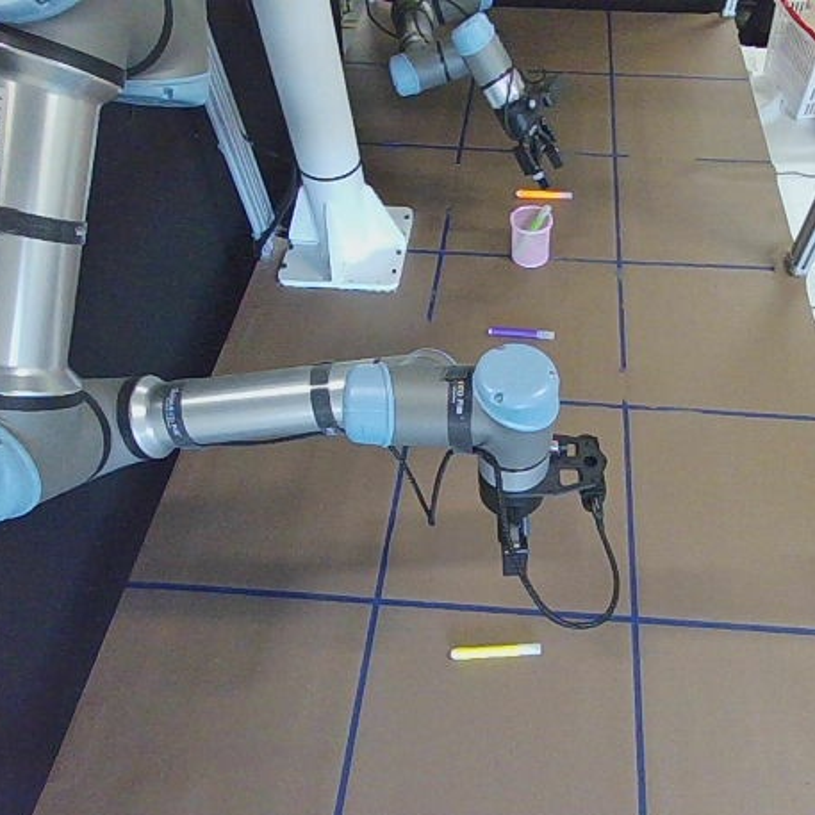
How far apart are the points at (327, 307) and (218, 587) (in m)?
0.613
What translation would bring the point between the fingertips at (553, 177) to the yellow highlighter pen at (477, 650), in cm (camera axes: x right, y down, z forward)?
-14.2, 83.4, -37.4
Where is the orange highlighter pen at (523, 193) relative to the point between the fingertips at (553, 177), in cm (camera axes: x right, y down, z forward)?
-5.4, -5.5, 25.9
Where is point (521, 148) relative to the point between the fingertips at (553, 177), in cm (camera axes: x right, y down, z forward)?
-6.8, -2.0, -9.3
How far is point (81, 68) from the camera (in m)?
0.533
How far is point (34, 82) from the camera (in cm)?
53.0
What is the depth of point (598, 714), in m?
0.933
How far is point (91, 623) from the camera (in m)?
1.125
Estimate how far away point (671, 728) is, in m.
0.920
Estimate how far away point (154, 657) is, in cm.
97.8
